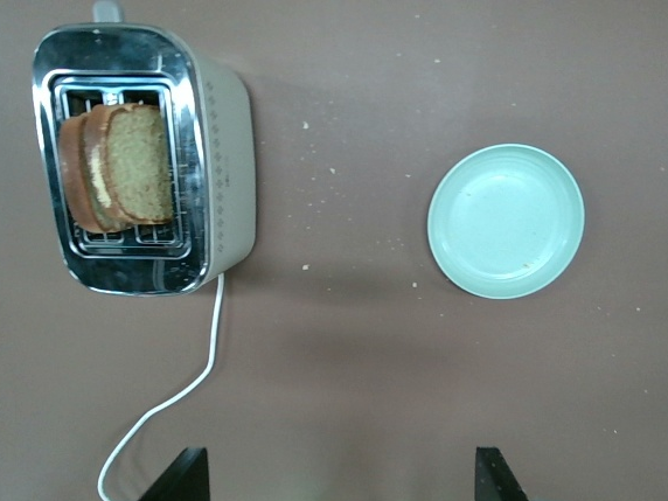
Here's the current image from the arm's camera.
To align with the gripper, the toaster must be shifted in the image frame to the right.
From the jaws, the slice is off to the left as seen in the photo.
